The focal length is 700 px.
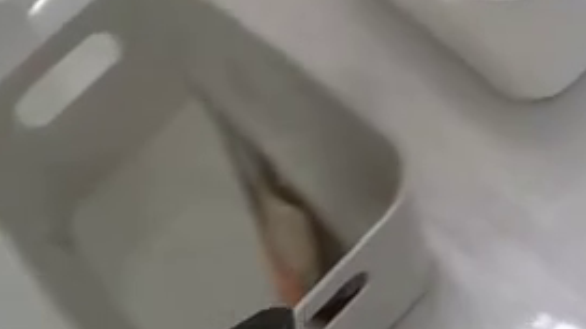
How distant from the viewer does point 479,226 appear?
307mm

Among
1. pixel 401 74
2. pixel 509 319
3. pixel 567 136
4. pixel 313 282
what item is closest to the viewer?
pixel 313 282

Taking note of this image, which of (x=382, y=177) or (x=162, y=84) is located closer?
(x=382, y=177)

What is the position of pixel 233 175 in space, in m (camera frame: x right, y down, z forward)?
(-0.029, 0.006, 0.376)

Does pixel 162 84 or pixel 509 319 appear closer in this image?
pixel 509 319

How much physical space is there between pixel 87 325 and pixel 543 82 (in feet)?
0.745

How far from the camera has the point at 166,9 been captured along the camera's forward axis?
1.200 feet

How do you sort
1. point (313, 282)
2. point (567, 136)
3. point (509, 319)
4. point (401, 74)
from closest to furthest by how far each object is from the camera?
point (313, 282)
point (509, 319)
point (567, 136)
point (401, 74)

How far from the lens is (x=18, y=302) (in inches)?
15.43

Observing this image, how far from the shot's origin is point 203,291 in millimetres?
346

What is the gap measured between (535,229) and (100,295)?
0.212 metres

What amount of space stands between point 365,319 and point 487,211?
8.3cm

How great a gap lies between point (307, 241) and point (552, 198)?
0.115 metres

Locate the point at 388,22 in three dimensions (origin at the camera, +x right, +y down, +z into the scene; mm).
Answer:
(55, -79, 394)

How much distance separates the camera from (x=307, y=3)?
1.401 ft

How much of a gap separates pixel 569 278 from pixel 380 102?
13.9 centimetres

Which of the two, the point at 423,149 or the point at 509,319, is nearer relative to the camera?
the point at 509,319

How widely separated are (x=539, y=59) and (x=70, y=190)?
0.249 meters

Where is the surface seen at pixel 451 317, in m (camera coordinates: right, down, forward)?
(0.068, 0.065, 0.290)

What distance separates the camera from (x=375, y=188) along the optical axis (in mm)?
327

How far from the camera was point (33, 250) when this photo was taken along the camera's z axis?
13.40 inches

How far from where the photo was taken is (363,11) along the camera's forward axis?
1.331ft

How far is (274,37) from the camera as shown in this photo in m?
0.423
